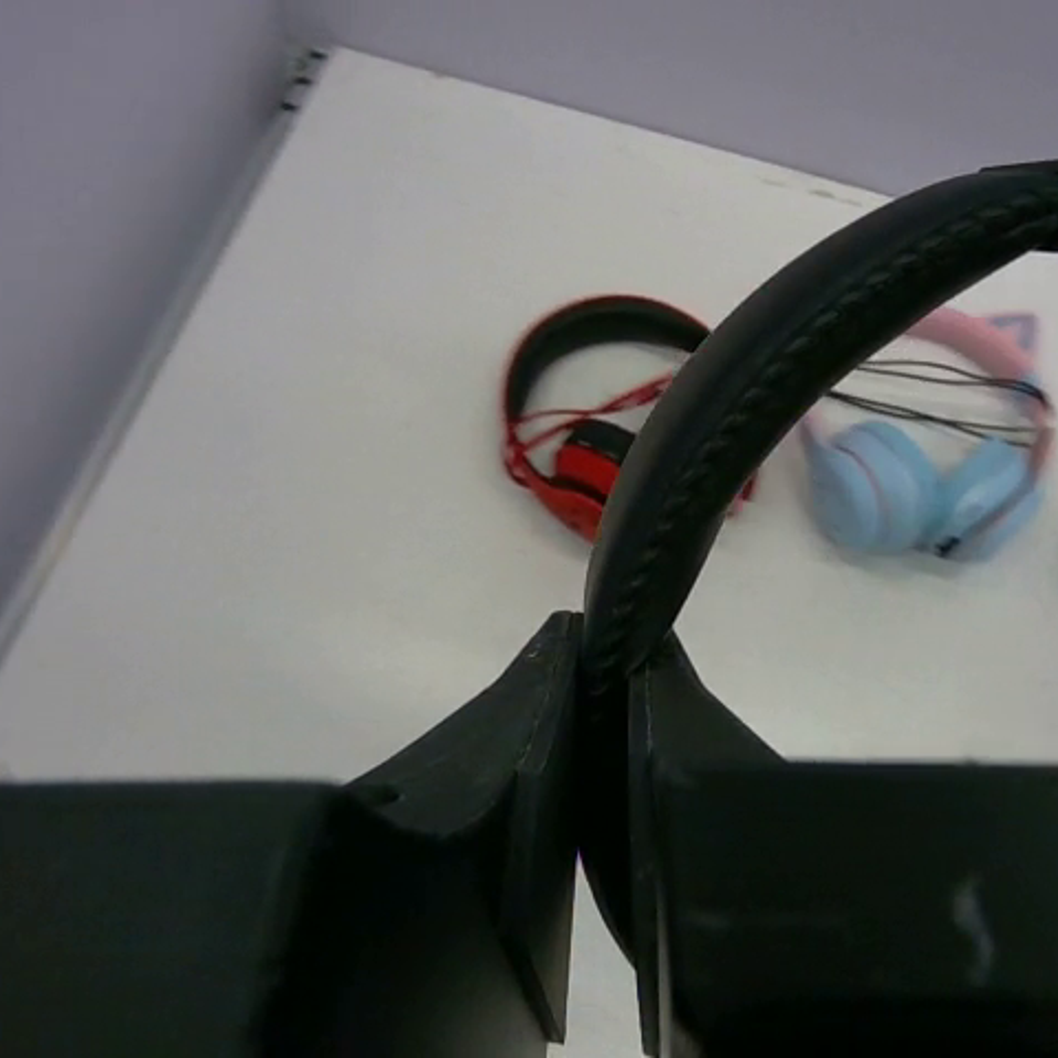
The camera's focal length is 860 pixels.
Input: Would `dist(the ear cup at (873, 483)) < dist(the all-black headphones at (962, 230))` evaluate to true, with dist measured from the camera?
Output: No.
Input: Which way should the camera pan to push the ear cup out of the frame as quickly as possible: left or right?
Output: Left.
